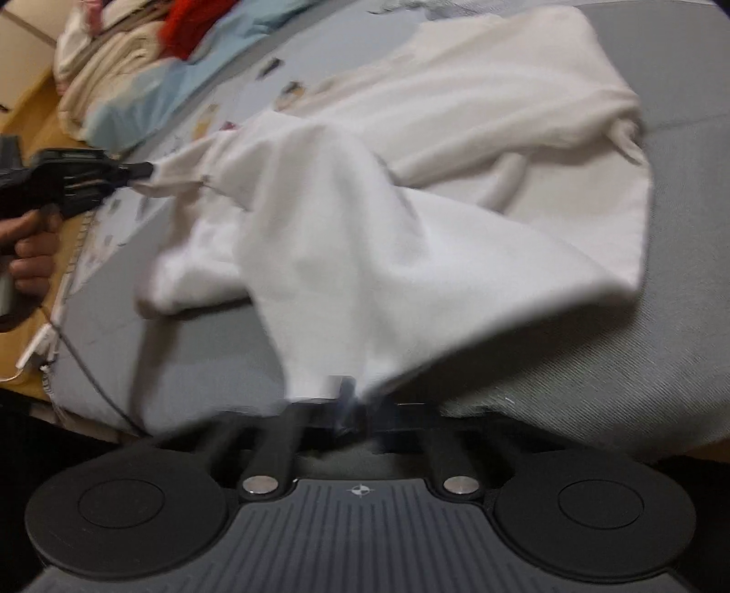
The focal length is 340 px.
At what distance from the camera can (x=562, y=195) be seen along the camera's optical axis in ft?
0.530

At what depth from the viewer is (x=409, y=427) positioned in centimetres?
8.8

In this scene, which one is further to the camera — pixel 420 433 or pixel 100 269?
pixel 100 269

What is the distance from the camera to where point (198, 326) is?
0.302 meters

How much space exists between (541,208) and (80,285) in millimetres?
1048

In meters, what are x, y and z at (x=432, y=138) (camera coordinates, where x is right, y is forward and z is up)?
(0.044, 0.191, 0.104)

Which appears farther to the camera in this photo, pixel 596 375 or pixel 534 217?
pixel 534 217

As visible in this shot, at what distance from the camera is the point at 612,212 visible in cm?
14.3

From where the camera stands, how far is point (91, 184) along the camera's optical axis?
0.228 meters

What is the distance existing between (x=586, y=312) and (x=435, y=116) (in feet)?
0.485

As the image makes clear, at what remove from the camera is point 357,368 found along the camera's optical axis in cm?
15.1

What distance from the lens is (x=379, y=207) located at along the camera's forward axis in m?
0.141

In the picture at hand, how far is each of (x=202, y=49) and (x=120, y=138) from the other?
409 mm

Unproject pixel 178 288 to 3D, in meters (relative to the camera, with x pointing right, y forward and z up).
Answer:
(-0.167, 0.280, 0.016)

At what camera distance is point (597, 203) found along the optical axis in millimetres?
149

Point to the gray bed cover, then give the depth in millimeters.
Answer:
(639, 342), 121 millimeters

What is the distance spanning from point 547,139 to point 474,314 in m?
0.128

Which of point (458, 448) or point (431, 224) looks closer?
point (458, 448)

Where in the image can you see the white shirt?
[411, 192]
